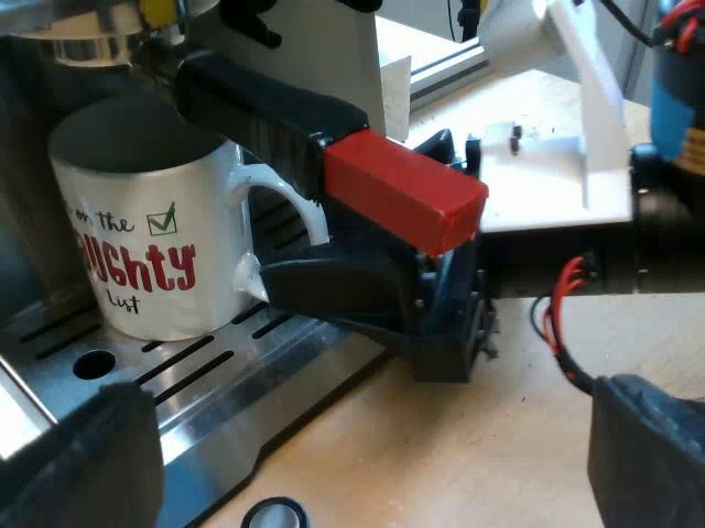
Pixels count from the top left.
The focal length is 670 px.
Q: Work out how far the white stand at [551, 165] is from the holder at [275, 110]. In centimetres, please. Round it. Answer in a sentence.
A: A straight line from the white stand at [551, 165] to the holder at [275, 110] would be 10 centimetres long.
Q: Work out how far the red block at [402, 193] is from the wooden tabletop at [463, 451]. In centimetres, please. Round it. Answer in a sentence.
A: A straight line from the red block at [402, 193] to the wooden tabletop at [463, 451] would be 21 centimetres long.
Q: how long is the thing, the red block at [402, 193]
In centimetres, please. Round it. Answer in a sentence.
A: The estimated length of the red block at [402, 193] is 5 centimetres.
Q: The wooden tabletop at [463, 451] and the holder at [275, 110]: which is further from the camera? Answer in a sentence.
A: Comparing the holder at [275, 110] and the wooden tabletop at [463, 451], the more distant object is the wooden tabletop.
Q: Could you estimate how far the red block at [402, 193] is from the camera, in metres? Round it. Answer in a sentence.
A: In camera coordinates, the red block at [402, 193] has a depth of 0.18 metres.
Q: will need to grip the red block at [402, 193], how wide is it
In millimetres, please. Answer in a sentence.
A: The width across the red block at [402, 193] works out to 24 millimetres.
